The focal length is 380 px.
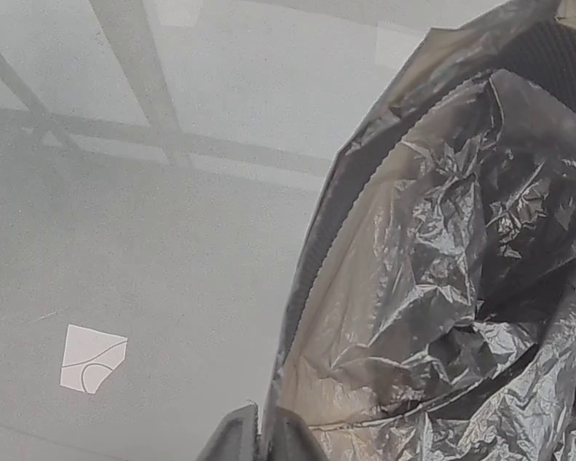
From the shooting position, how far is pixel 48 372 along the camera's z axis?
283 mm

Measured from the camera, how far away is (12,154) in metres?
0.301

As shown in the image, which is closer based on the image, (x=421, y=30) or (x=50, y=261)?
(x=50, y=261)

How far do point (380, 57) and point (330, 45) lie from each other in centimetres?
5.5

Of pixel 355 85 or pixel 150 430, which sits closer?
pixel 150 430

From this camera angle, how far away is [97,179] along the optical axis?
31.4cm

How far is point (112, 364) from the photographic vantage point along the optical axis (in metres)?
0.295

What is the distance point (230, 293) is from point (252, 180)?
10.2 cm

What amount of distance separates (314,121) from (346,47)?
0.095 m

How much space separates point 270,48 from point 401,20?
6.28 inches

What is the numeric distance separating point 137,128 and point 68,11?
6.60 inches

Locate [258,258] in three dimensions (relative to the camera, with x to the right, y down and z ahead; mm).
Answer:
(-26, 24, 330)

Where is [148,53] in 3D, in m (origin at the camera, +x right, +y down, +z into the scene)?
(-0.135, -0.176, 0.335)

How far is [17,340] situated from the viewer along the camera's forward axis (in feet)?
0.925

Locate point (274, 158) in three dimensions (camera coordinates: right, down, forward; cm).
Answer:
(-1.2, -6.6, 34.3)

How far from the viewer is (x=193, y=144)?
0.332 m

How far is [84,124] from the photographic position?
31.7cm

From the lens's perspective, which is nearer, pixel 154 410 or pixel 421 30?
pixel 154 410

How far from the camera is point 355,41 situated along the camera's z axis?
0.372 m

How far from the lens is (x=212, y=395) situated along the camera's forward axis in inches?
12.00
